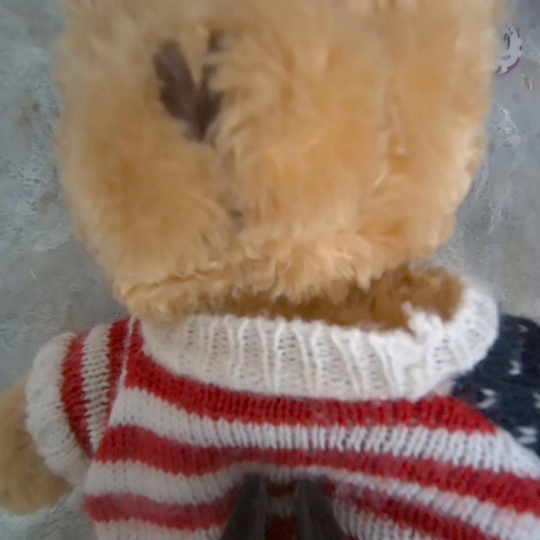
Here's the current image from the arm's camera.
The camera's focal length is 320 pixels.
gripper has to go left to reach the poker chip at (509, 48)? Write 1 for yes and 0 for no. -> 0
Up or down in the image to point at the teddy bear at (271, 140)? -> Up.
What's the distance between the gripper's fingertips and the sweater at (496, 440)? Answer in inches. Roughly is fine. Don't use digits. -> Two inches.
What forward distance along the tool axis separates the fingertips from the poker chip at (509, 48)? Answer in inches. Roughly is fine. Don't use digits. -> Eight inches.
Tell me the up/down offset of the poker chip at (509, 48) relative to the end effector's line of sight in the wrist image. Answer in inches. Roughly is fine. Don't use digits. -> Five inches up.
